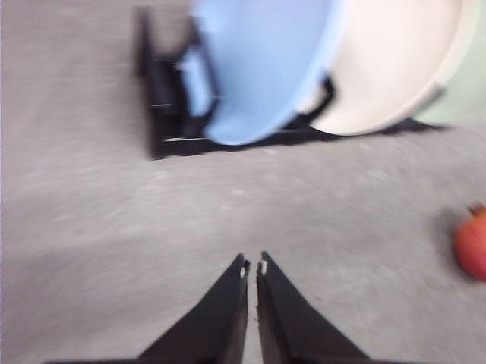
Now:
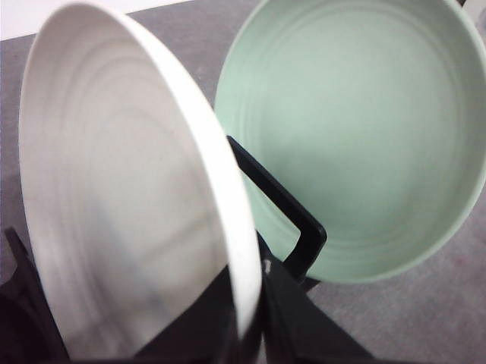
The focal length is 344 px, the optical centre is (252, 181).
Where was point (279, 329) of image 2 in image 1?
on the gripper
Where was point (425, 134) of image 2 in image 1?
out of view
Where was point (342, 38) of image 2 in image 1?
out of view
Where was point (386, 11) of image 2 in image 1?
out of view
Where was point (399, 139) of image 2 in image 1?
out of view
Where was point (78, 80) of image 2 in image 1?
out of view
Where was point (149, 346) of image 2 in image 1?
on the gripper
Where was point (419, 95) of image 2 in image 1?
out of view
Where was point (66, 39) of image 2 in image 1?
out of view
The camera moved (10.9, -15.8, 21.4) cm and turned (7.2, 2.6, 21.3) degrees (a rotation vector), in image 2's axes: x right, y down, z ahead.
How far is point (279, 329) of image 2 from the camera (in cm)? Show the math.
In image 1: it moves with the camera, so can't triangulate
Depth ≈ 8.2 cm
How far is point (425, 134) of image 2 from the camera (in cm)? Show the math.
In image 1: out of view, so can't triangulate
Depth ≈ 21.0 cm
